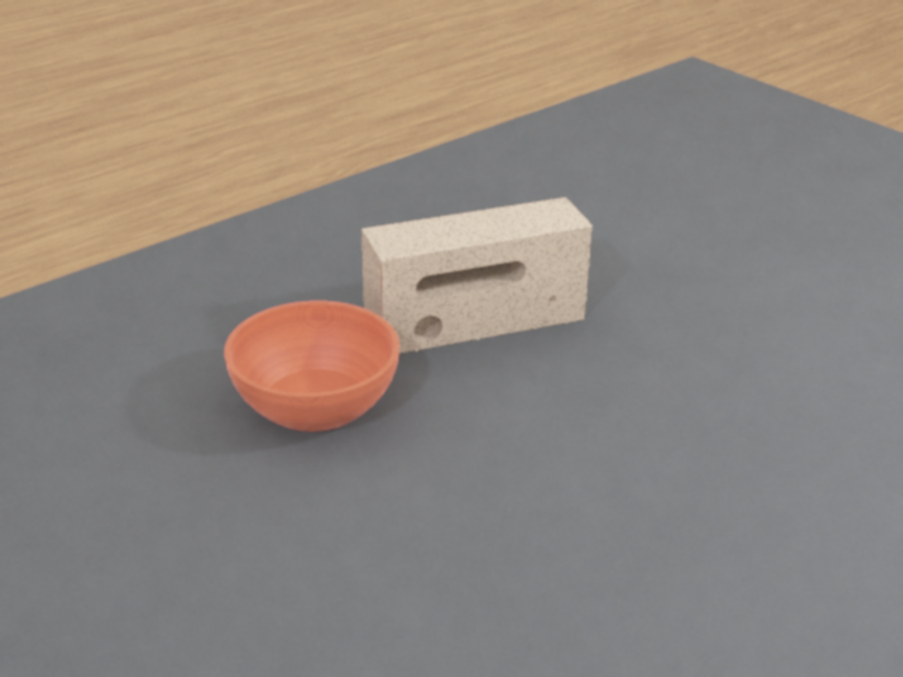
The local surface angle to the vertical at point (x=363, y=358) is 35 degrees.
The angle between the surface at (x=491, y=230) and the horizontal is 0 degrees.
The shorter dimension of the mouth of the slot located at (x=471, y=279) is 1.5 centimeters.
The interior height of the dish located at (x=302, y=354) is 3.2 centimeters.
